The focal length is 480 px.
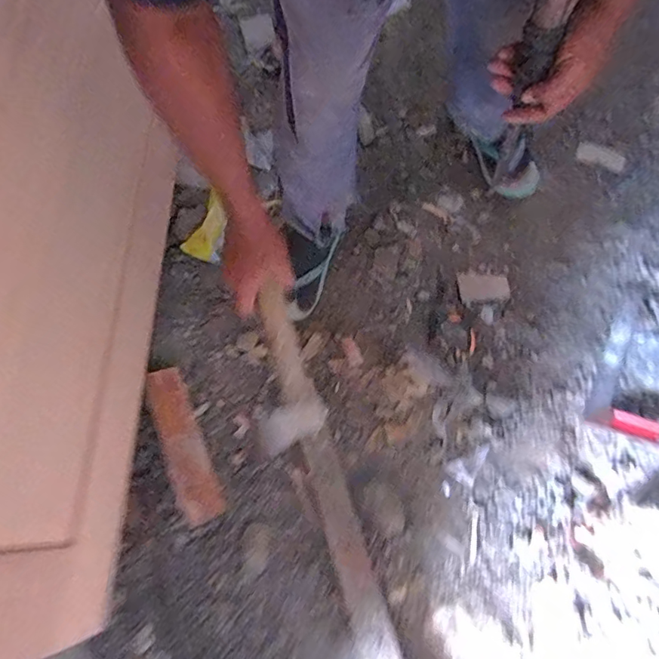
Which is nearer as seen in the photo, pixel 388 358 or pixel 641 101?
pixel 388 358

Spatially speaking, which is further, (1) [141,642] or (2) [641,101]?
(2) [641,101]

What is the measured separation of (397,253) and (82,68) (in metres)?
0.64

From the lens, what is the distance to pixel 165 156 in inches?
36.43

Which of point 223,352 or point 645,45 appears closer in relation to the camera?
point 223,352

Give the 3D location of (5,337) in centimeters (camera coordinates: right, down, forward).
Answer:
(-34.5, 0.8, 50.8)

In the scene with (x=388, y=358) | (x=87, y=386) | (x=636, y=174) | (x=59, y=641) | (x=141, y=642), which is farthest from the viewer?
(x=636, y=174)

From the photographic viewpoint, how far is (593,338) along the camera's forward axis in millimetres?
940

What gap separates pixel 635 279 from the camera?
97.2 cm

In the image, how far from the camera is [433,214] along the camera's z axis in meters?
1.04

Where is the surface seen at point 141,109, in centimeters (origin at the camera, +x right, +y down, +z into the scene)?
(-32.5, -38.1, 82.7)

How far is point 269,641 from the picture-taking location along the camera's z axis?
0.79 meters

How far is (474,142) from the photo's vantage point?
1.05m

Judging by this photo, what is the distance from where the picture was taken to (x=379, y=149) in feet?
3.60

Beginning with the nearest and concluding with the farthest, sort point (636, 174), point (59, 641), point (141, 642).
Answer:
point (59, 641), point (141, 642), point (636, 174)

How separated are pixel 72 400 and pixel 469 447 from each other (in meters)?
0.67

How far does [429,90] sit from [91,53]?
714mm

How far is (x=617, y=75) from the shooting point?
43.48 inches

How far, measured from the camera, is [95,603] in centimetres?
63.0

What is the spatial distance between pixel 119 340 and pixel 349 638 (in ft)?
1.99

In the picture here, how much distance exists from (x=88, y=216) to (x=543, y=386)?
835mm

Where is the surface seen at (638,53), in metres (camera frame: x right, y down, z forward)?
(0.711, -0.633, 1.098)

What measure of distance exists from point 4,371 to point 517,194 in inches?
38.13
